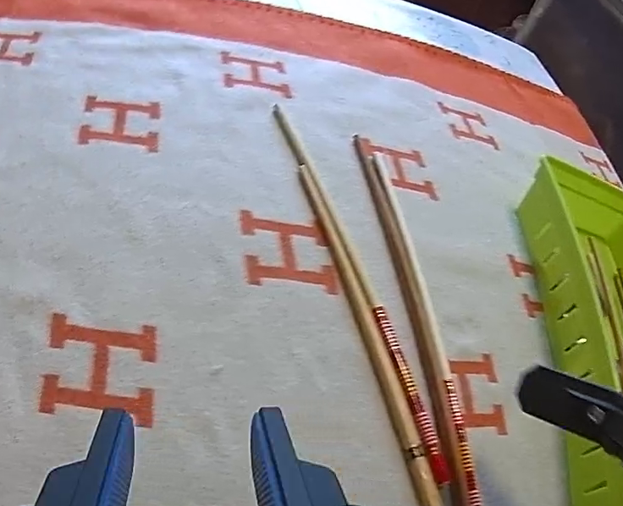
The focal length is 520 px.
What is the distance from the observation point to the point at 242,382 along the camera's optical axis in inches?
8.32

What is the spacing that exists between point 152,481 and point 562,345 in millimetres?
234

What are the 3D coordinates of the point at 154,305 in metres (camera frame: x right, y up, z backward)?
(-0.068, -0.023, -0.218)

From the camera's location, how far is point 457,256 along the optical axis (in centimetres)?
30.2

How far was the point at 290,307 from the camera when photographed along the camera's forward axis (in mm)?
242

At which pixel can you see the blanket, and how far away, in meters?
[5, 274], 0.200 meters

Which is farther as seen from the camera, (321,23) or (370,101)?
(321,23)

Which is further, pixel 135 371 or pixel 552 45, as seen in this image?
pixel 552 45

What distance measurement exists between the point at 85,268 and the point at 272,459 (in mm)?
155

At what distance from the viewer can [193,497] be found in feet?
0.58

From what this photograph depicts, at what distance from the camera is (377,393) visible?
23.1 centimetres

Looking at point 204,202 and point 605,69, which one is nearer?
point 204,202

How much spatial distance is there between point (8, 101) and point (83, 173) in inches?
3.07

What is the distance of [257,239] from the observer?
25.8 centimetres

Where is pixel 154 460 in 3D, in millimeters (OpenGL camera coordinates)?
(-57, -79, -179)

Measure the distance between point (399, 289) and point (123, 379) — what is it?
0.15 m

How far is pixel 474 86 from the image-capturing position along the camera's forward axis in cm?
44.5

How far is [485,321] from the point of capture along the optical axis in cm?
28.2
